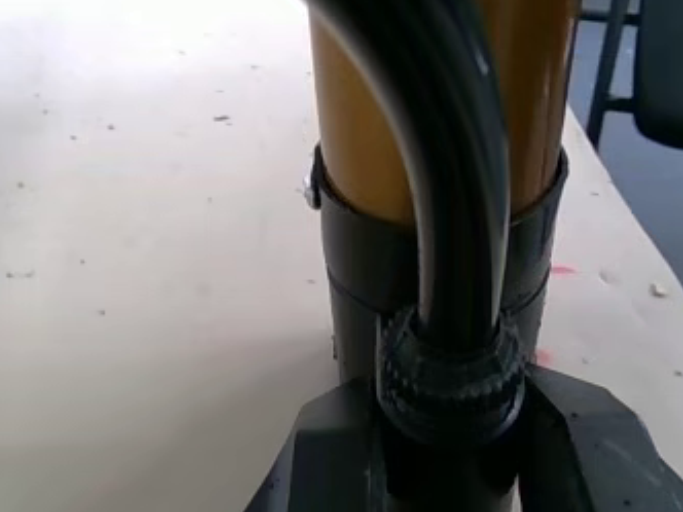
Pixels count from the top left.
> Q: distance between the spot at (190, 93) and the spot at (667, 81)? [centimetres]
78 cm
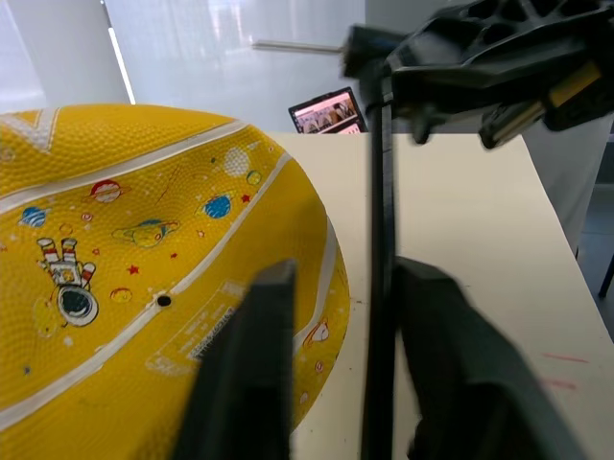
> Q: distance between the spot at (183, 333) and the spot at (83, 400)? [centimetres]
4 cm
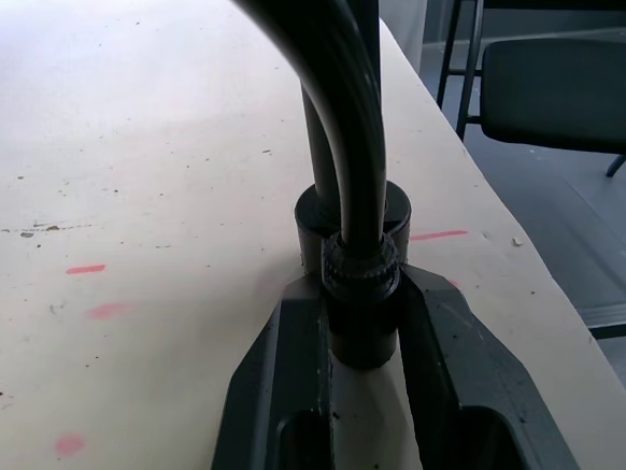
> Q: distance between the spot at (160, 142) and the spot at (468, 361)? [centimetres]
14 cm
